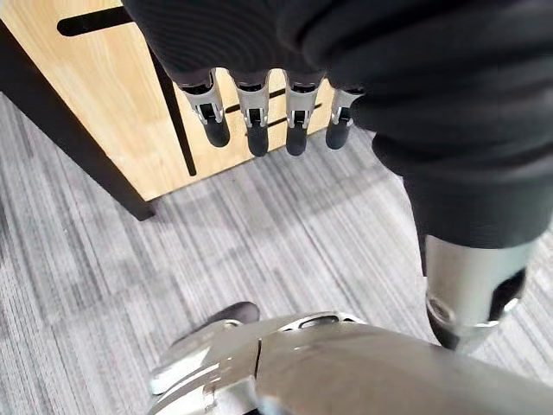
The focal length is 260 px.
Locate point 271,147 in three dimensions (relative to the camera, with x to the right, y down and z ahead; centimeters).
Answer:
(-3.0, -15.8, 60.6)

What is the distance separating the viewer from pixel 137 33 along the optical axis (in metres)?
0.24

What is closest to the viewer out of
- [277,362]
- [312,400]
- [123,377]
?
[312,400]

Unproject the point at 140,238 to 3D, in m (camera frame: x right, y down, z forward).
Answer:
(-0.313, 0.049, 0.568)

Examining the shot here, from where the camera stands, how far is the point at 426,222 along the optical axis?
0.07 m

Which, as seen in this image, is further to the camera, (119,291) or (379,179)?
(379,179)

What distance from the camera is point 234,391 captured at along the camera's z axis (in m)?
0.14

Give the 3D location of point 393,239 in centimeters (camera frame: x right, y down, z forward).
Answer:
(28.0, 6.0, 67.5)

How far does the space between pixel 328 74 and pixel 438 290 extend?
7.2cm

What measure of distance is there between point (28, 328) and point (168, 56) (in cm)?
64.5

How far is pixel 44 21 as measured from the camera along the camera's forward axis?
201 millimetres

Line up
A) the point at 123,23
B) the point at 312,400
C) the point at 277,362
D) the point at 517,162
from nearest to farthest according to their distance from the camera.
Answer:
the point at 517,162 < the point at 312,400 < the point at 277,362 < the point at 123,23

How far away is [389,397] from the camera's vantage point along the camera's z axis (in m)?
0.08

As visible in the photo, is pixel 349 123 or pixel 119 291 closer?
pixel 349 123

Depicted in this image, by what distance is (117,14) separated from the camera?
0.22m

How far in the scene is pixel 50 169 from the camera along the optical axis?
1.916 feet

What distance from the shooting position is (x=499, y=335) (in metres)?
0.63

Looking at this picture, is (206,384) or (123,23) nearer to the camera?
(206,384)

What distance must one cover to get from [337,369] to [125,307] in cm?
54.7

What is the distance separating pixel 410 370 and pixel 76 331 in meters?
0.61

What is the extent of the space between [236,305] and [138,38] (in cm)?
46.6

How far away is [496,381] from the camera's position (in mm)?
79

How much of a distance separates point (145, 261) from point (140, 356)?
0.18 meters
